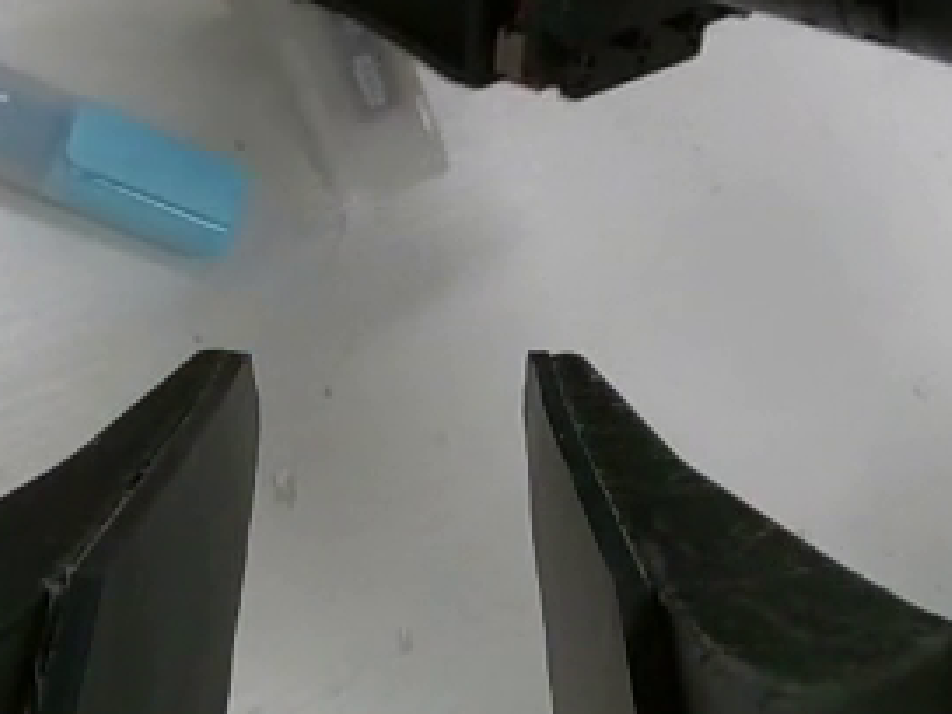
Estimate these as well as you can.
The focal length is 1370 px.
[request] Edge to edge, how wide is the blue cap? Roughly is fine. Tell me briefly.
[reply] The blue cap: about 2cm.
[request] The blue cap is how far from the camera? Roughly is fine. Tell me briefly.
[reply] About 30cm from the camera.
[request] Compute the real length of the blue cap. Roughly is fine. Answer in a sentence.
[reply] I'd guess 4cm.
